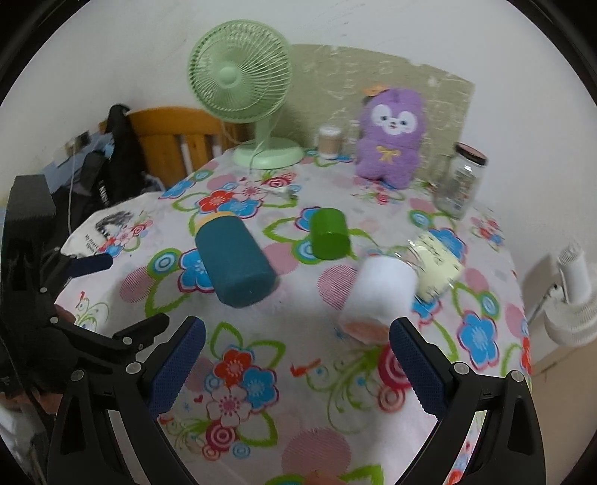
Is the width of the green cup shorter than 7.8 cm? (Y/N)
Y.
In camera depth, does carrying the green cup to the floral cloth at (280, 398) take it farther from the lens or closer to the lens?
Closer.
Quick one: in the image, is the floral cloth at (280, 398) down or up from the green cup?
Down.
